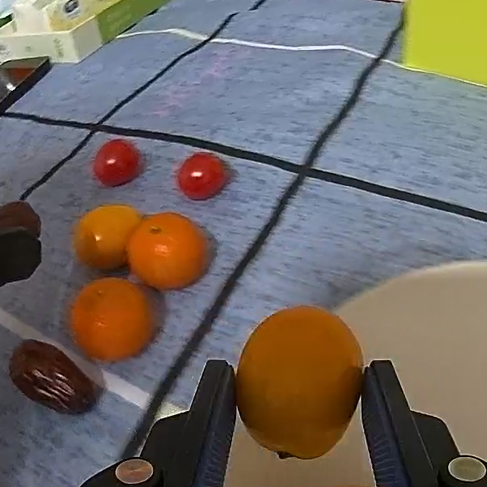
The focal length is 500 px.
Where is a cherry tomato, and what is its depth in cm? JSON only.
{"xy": [119, 158], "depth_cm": 27.9}
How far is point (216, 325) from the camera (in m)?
0.214
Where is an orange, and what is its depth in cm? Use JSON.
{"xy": [298, 380], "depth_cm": 11.2}
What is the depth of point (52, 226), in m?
0.266
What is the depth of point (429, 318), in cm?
19.0
